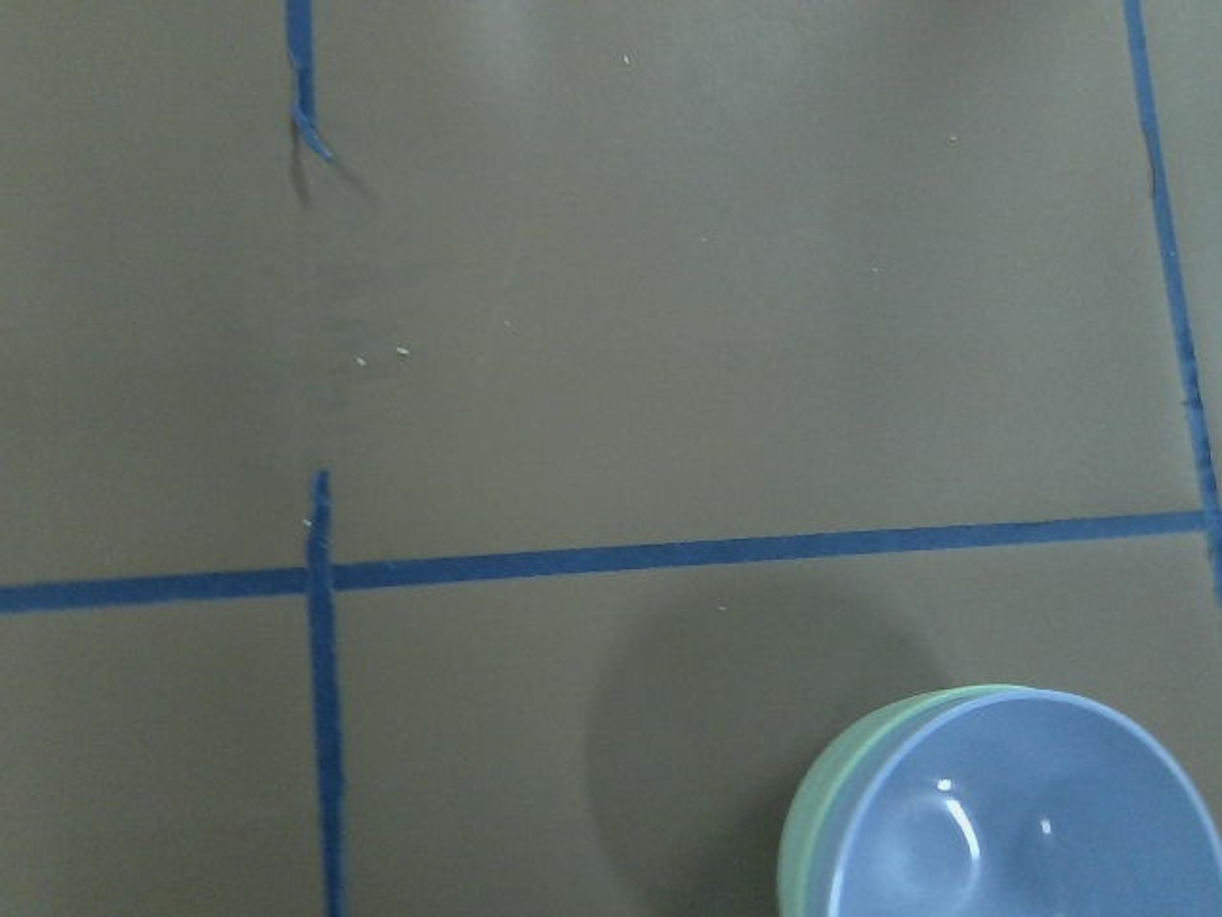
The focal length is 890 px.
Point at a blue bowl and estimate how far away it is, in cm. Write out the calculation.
Pixel: (1028, 803)
Endpoints: (837, 803), (1201, 803)
Apparent size = 1201 − 837 = 364 px
Physical size ≈ 12.9 cm
Distance = focal length × physical size / apparent size = 890 × 12.9 / 364 = 31.5 cm
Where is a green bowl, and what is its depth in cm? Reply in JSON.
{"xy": [863, 736], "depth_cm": 32.3}
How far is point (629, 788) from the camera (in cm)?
34.1
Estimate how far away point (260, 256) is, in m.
0.339
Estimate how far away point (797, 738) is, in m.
0.356
